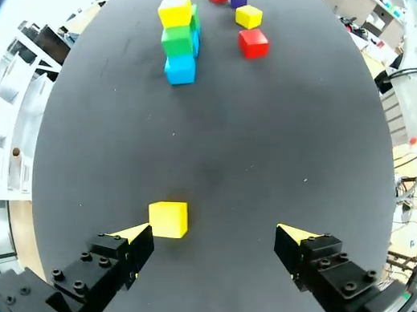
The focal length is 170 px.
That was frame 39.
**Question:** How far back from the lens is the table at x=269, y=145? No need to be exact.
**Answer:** about 7in

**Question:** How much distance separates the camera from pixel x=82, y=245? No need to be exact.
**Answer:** about 7in

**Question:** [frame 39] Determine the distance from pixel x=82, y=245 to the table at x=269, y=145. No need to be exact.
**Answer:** about 11in

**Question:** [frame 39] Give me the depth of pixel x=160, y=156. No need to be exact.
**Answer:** about 7in

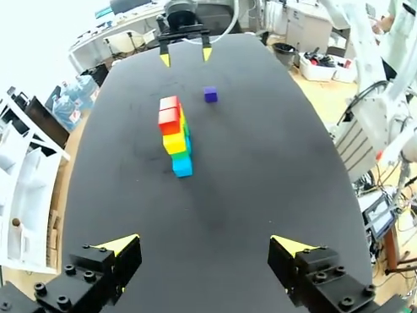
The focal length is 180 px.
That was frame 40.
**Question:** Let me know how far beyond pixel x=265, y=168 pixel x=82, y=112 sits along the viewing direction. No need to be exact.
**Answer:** about 60in

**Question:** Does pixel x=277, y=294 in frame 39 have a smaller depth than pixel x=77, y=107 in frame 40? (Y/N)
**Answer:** Y

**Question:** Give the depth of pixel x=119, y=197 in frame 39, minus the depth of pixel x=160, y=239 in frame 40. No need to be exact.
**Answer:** -4in

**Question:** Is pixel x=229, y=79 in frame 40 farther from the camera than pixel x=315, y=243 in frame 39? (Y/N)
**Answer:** Y

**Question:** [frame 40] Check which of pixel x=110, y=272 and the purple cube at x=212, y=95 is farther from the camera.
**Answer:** the purple cube at x=212, y=95

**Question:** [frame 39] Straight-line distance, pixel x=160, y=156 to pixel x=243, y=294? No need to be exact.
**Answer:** about 7in

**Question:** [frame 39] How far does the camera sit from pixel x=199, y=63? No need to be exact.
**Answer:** about 8in

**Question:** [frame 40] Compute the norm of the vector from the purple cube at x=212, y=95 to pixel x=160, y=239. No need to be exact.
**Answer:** about 14in

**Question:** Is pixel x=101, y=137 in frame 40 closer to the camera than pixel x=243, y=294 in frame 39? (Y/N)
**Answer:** N

